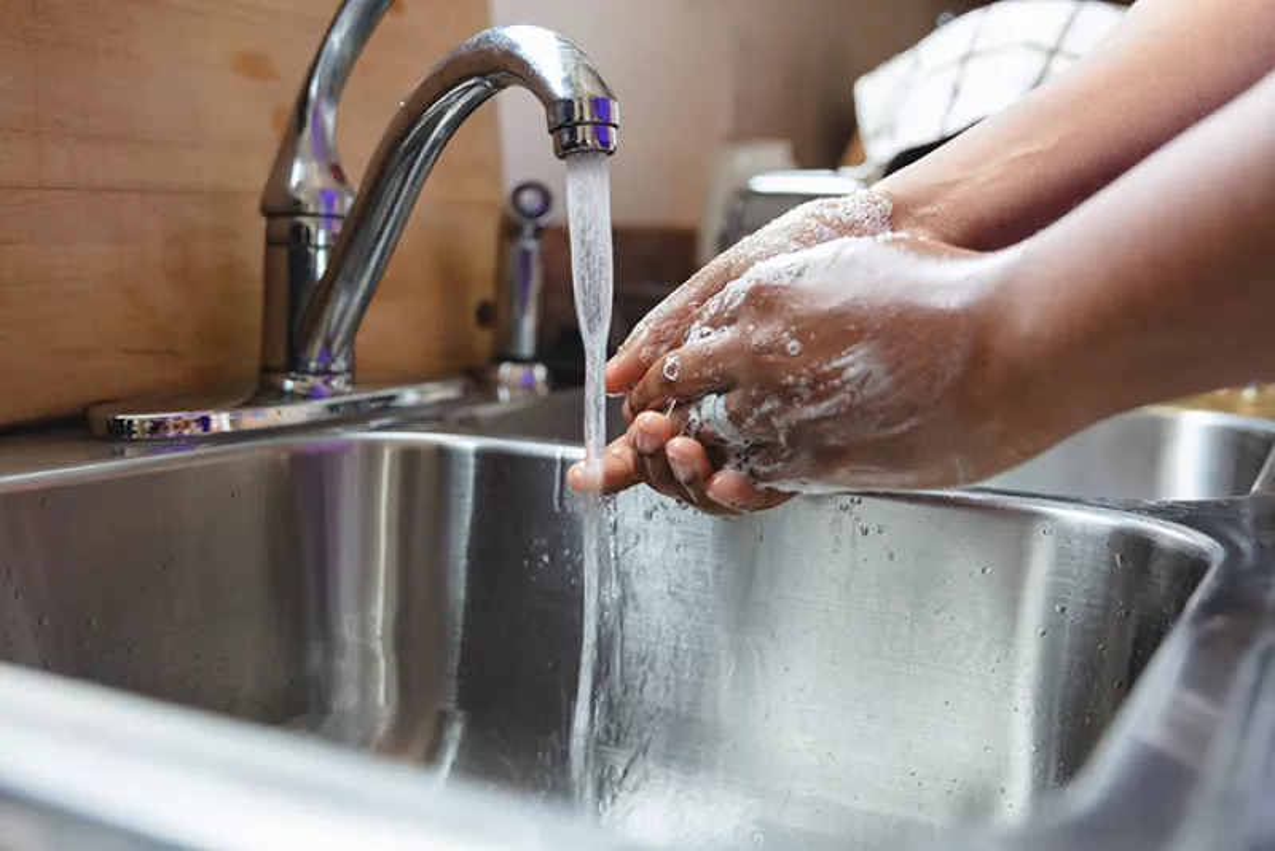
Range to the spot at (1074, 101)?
I'd say 75.6 cm.
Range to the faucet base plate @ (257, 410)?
I'd say 91.1 cm.
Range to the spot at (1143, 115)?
I'd say 73.8 cm.
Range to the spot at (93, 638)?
I'd say 80.8 cm.
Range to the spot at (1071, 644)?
I'd say 78.8 cm.
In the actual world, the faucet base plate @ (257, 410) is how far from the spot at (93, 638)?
Approximately 15.7 cm.
